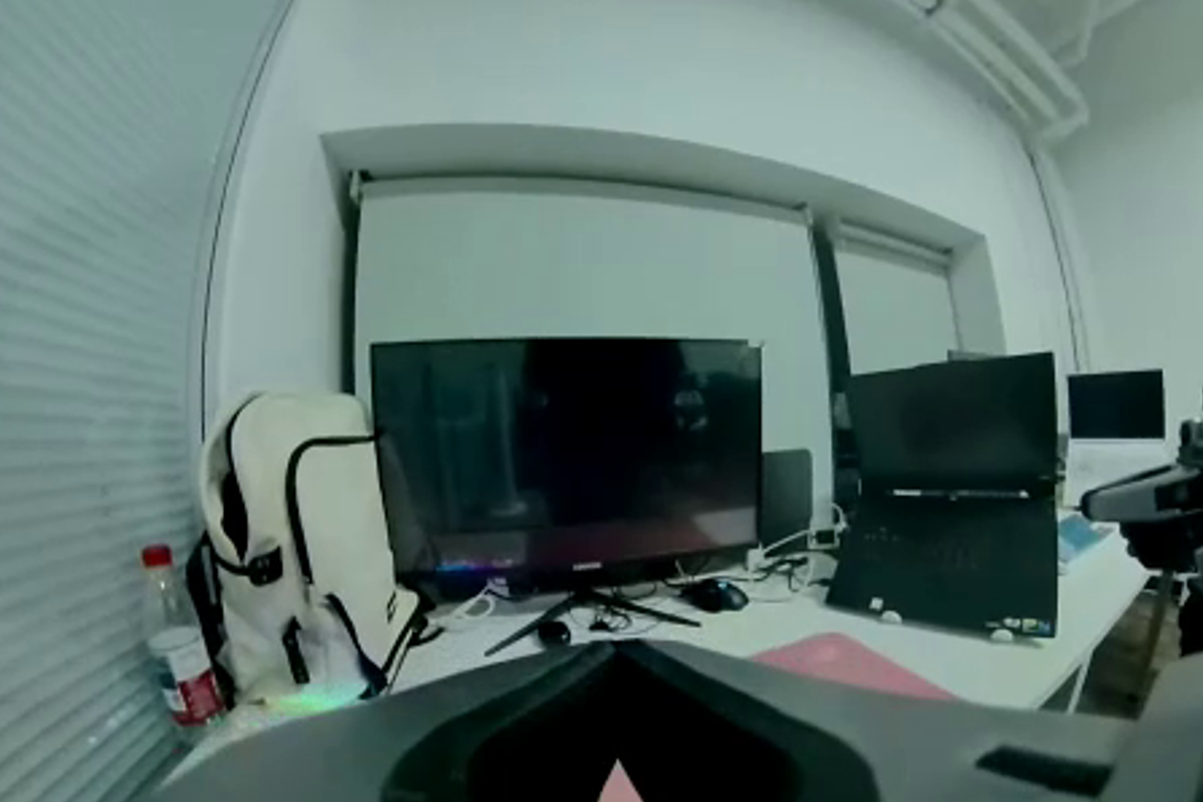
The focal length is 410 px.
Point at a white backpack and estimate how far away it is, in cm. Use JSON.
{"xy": [289, 488], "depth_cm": 37.3}
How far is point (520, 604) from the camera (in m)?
0.718
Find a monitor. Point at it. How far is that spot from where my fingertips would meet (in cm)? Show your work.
Where the fingertips would meet: pixel (630, 628), depth ≈ 11.0 cm
Monitor: pixel (539, 464), depth ≈ 60.2 cm
Forward = object depth − fingertip depth = 60.2 − 11.0 = 49.2 cm
Right of the fingertips ≈ -10.2 cm
Down from the fingertips ≈ -2.0 cm
Total distance = √(forward² + right² + down²) = √(49.2² + (-10.2)² + (-2.0)²) = 50.3 cm
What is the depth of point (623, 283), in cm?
98.4
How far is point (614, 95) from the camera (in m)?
0.828
